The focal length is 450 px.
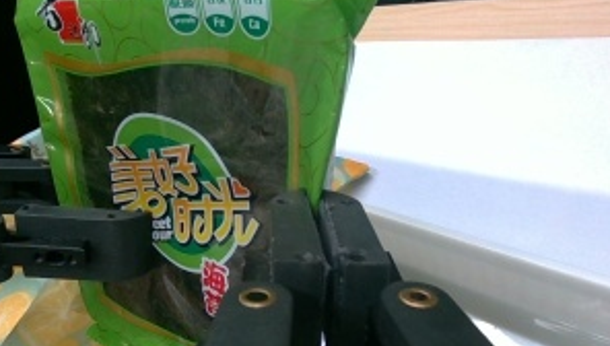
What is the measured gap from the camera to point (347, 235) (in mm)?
84

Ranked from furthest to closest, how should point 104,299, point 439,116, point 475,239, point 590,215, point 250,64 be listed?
point 439,116 → point 590,215 → point 475,239 → point 104,299 → point 250,64

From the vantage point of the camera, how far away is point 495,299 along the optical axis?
0.200 metres

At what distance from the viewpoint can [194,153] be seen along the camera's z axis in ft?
0.395

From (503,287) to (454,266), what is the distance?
22 millimetres

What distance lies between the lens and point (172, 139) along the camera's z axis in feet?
0.399

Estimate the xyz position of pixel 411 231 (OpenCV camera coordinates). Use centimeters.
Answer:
(4.9, 2.8, 21.2)

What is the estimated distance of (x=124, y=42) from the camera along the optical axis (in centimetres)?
11.1

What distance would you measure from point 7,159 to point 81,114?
0.066m

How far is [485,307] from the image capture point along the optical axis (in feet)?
0.669

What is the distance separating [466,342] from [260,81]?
67mm

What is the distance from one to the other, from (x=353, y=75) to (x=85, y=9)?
290 mm

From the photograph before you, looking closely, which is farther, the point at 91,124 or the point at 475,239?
the point at 475,239

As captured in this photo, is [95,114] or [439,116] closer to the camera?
[95,114]

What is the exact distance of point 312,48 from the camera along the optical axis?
96mm

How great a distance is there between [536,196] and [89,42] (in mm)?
222

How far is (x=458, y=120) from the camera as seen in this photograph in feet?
0.984

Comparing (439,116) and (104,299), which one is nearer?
(104,299)

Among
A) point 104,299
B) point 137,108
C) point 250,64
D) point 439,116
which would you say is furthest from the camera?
point 439,116

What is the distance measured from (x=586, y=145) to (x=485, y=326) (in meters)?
0.121

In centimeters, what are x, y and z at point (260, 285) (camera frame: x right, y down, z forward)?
(-0.7, 1.8, 7.1)

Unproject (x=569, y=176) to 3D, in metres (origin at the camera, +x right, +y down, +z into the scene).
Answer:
(0.137, 0.002, 0.243)

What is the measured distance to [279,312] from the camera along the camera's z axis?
2.55 inches
